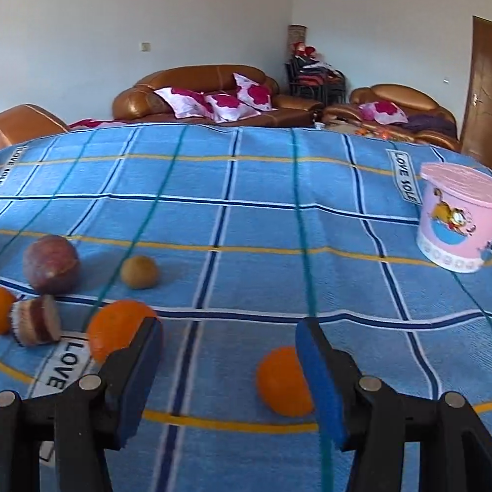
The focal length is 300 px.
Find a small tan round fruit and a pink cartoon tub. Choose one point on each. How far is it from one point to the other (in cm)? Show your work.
Small tan round fruit: pixel (140, 274), depth ≈ 22.1 cm
Pink cartoon tub: pixel (464, 207), depth ≈ 20.4 cm
Difference across the image ≈ 27.8 cm
Depth difference = 22.1 - 20.4 = 1.7 cm
Distance = √(difference across the image² + depth difference²) = √(27.8² + 1.7²) = 27.9 cm
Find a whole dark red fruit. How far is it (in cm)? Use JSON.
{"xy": [52, 267], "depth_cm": 19.9}
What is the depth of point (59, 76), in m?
1.880
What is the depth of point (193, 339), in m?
0.188
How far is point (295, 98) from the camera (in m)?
3.170
